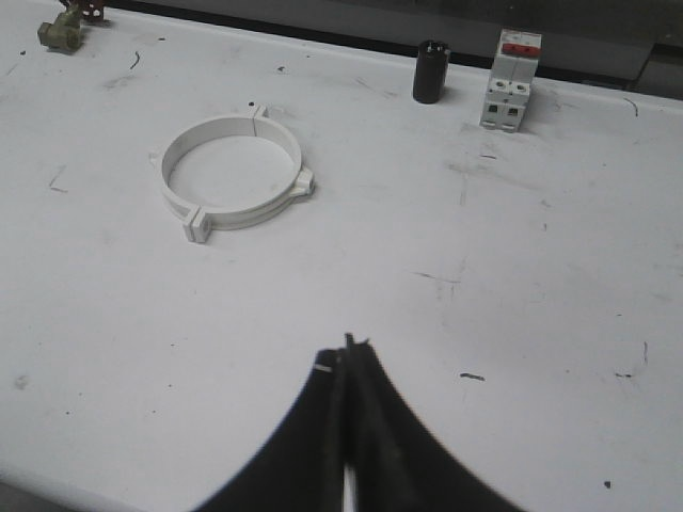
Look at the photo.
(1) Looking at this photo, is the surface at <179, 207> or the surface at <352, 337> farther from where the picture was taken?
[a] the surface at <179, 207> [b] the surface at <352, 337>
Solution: a
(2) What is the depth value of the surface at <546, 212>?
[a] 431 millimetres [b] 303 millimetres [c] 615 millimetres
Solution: a
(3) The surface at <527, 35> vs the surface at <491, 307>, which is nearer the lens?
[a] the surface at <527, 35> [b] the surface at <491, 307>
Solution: b
